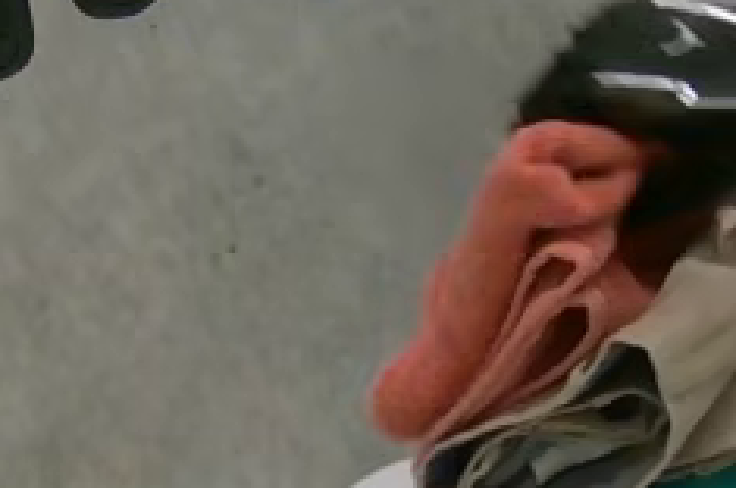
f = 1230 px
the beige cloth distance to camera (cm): 53.9
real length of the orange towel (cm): 15.8
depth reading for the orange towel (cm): 58.3
